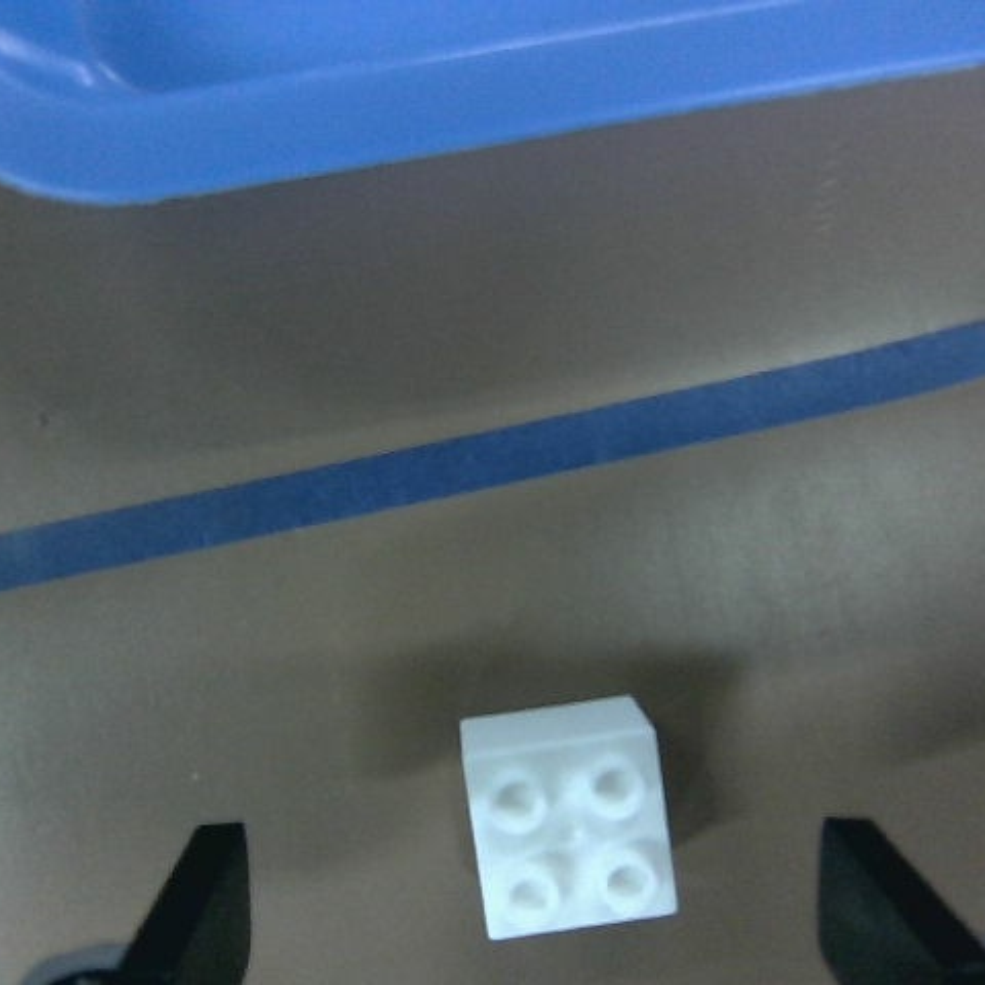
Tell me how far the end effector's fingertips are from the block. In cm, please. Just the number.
0.6
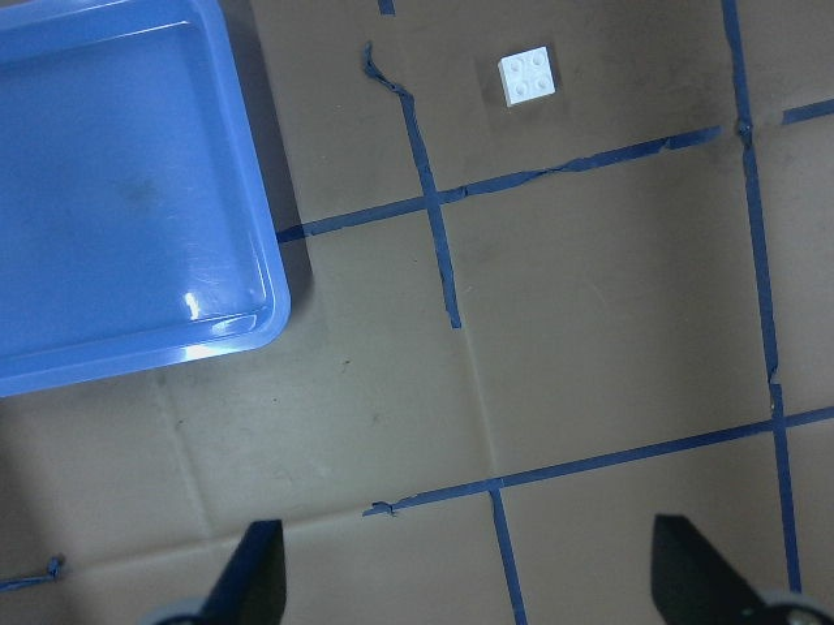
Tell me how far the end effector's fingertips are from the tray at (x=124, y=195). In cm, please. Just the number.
40.8
